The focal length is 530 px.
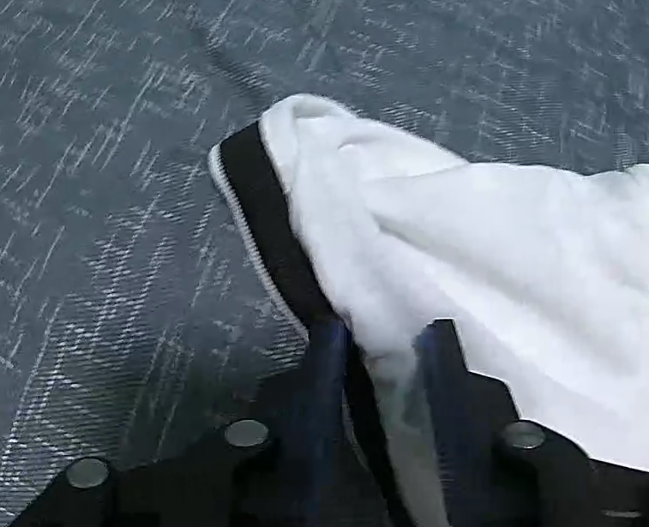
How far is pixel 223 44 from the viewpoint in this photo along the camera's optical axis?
176 millimetres

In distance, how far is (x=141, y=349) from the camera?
0.14 metres

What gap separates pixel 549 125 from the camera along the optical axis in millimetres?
194

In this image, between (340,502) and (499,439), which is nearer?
(499,439)

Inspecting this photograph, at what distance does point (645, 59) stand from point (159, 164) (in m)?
0.24

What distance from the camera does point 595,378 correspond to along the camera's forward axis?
14.6 centimetres

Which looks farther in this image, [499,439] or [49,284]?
[49,284]

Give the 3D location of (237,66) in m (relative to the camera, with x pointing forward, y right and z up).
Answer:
(0.173, -0.031, 0.067)

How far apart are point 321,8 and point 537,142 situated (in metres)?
0.10

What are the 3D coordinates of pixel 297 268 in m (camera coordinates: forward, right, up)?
(0.149, -0.007, -0.002)

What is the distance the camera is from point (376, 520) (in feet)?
0.44

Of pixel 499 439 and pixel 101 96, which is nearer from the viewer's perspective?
pixel 499 439

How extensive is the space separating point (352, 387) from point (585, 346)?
2.88 inches

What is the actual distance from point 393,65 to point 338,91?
0.089 ft

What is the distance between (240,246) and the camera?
152mm

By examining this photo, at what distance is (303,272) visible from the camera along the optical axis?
14.8 cm

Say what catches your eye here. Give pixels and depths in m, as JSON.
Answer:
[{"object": "white polo shirt", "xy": [638, 294], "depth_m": 0.157}, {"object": "blue bed cover", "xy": [38, 37], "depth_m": 0.160}]

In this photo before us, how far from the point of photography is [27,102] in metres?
0.15
